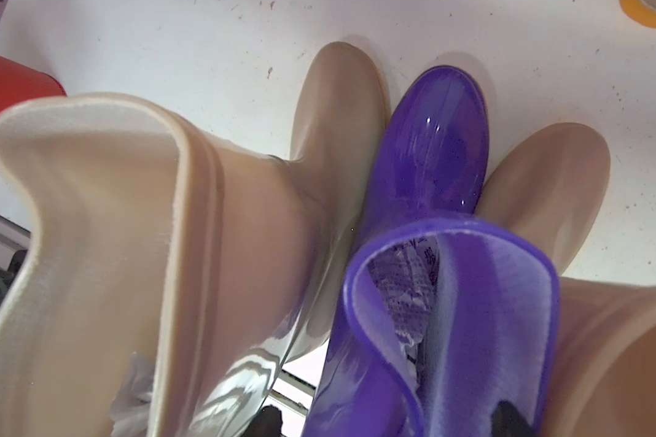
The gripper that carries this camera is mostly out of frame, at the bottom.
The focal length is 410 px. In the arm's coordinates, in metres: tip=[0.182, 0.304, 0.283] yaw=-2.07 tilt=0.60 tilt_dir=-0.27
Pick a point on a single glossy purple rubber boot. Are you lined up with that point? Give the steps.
Single glossy purple rubber boot: at (432, 155)
Where the gripper would land if lowered straight down: (439, 294)
Offset right in the picture ≈ -0.003 m
Offset up in the picture ≈ 0.103 m
Picture right, in the arm's axes = (cos(yaw), sin(yaw)) = (cos(-2.07), sin(-2.07)) = (-0.479, -0.878)
Picture up, in the arm's axes = (-sin(yaw), cos(yaw)) = (0.878, -0.479)
Move = offset right * picture right + offset up * picture up = -0.003 * (-0.479, -0.878) + 0.103 * (0.878, -0.479) = (0.092, -0.047) m
Goal = tip + move = (0.182, 0.304) + (0.092, -0.047) = (0.274, 0.257) m
Distance to move = sqrt(0.092^2 + (-0.047)^2) = 0.103 m
Lined up (within 0.02 m)? 0.103 >= 0.02, so no
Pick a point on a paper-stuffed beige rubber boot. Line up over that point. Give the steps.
Paper-stuffed beige rubber boot: at (107, 239)
Where the gripper would land if lowered straight down: (439, 294)
Offset right in the picture ≈ -0.103 m
Offset up in the picture ≈ 0.041 m
Picture right, in the arm's axes = (cos(yaw), sin(yaw)) = (cos(-2.07), sin(-2.07)) = (-0.479, -0.878)
Picture up, in the arm's axes = (-sin(yaw), cos(yaw)) = (0.878, -0.479)
Move = offset right * picture right + offset up * picture up = -0.103 * (-0.479, -0.878) + 0.041 * (0.878, -0.479) = (0.085, 0.071) m
Goal = tip + move = (0.182, 0.304) + (0.085, 0.071) = (0.267, 0.375) m
Distance to move = sqrt(0.085^2 + 0.071^2) = 0.111 m
Lined up to begin with (within 0.02 m)? 0.111 >= 0.02, so no
